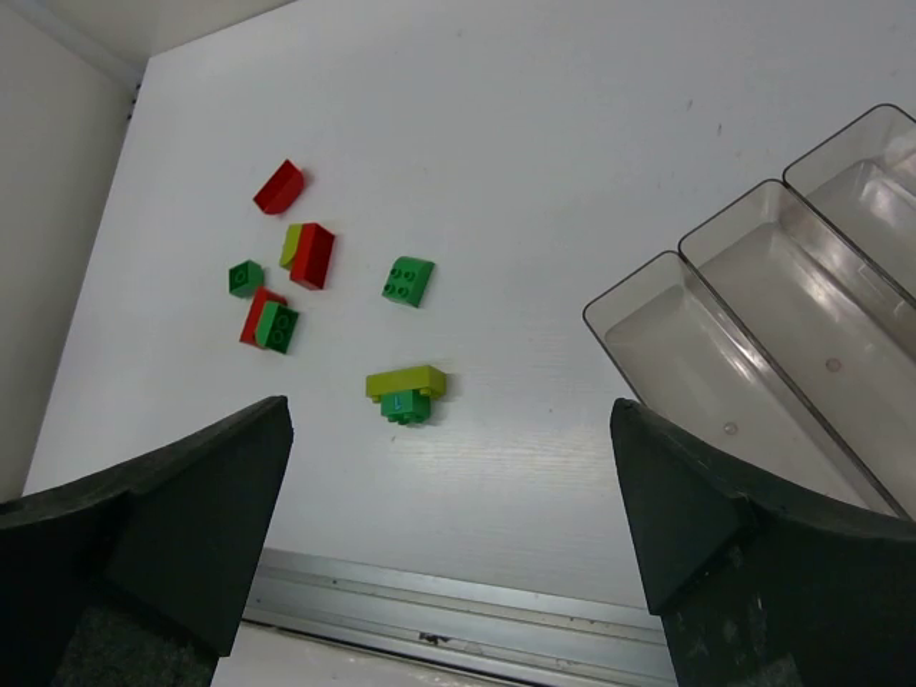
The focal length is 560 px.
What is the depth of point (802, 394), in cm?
37.1
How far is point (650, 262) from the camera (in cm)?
44.6
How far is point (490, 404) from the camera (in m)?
0.473
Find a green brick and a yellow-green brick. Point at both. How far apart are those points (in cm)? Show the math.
Green brick: at (408, 275), depth ≈ 52.4 cm
Yellow-green brick: at (424, 378), depth ≈ 47.1 cm
Offset across the image ≈ 9.4 cm
Depth offset = 52.4 − 47.1 = 5.3 cm
Distance = √(offset across the image² + depth offset²) = √(9.4² + 5.3²) = 10.8 cm
